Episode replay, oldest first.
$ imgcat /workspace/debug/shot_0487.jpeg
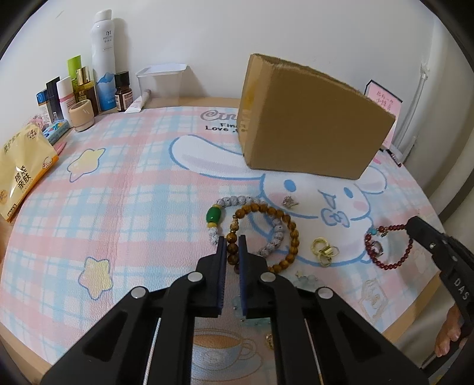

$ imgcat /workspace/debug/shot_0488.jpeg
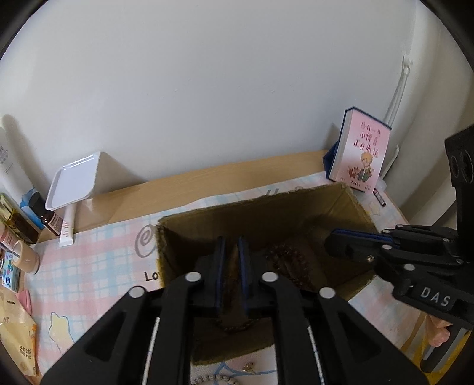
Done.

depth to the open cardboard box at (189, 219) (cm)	12.1
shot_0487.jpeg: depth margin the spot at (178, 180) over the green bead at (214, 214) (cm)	2.7
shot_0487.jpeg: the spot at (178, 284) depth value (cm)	7.2
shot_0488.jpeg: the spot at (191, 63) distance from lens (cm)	18.9
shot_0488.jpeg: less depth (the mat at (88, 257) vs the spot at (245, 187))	mat at (88, 257)
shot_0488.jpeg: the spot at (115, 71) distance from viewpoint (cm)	15.1
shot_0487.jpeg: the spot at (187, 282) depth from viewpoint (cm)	7.4
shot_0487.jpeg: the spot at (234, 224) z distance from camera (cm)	14.4
